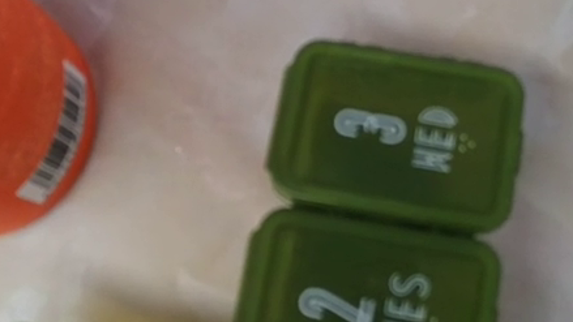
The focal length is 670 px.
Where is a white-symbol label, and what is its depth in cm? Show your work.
Pixel: (351, 121)
Opposite edges: (334, 120), (406, 133)
Size in the image = sqrt((406 - 334)^2 + (133 - 120)^2) = 73 px
Real size: about 1.2 cm
Distance = focal length * real size / size in the image = 670 * 1.2 / 73 = 11.0 cm
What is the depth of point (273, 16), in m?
0.144
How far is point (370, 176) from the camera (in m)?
0.107
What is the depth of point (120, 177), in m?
0.138
